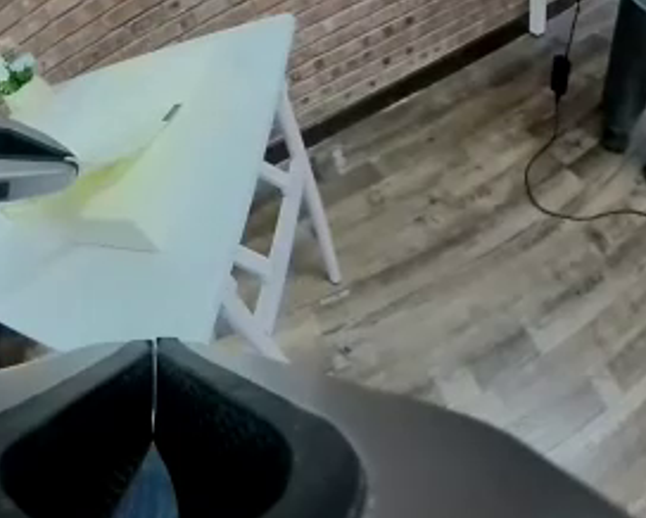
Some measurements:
Looking at this photo, what's the depth of point (459,91)?
=> 1.45 m
How far do you reckon point (248,15) is from point (471,215)?
=> 0.91 m
For this image, determine the depth of point (357,158).
=> 1.37 m
Now find how far point (480,108) is from point (459,91).
=> 0.12 m
Hey, which is nearer the camera, point (295,74) or point (248,15)?
=> point (248,15)
what is distance of point (385,134) to the camera
=> 1.40 m
